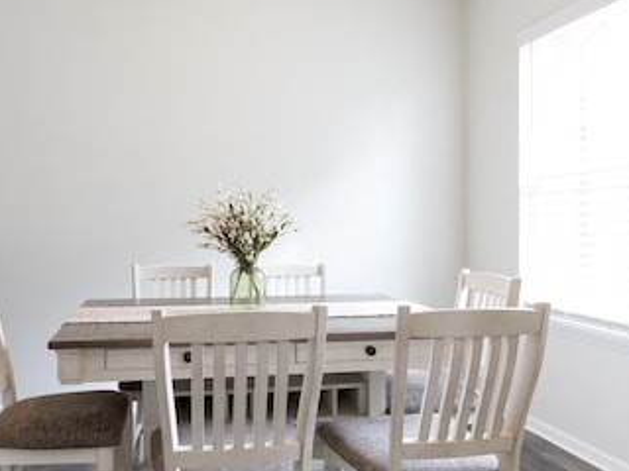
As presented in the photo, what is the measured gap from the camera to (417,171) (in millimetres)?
3957

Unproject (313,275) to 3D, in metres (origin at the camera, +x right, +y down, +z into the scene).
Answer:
(-0.02, 0.21, 3.03)

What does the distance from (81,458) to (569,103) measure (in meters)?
2.90

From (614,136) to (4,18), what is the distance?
3.36m

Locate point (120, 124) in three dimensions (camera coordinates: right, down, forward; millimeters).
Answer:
(-1192, -679, 3400)

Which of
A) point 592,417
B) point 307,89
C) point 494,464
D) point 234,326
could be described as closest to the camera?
point 234,326

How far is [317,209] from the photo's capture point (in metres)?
3.76

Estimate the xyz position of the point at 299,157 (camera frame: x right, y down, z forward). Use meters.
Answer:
(-0.11, -0.50, 3.72)

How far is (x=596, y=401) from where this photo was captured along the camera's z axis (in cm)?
301

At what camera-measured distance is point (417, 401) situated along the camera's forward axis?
7.45 feet

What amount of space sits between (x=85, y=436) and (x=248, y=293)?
872 millimetres

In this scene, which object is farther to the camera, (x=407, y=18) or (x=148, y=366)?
(x=407, y=18)

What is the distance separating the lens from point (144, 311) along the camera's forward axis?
7.48ft

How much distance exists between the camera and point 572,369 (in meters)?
3.18

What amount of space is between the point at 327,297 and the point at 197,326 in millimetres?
1643

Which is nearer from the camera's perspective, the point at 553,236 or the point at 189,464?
the point at 189,464

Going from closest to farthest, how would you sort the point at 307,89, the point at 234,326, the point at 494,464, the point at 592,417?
the point at 234,326
the point at 494,464
the point at 592,417
the point at 307,89

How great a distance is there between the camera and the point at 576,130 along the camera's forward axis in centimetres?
316

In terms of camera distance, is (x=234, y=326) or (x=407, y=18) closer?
(x=234, y=326)

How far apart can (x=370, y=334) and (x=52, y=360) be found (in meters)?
2.26

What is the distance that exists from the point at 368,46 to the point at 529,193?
138cm

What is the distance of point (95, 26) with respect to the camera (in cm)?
335

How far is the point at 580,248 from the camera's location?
10.3 feet
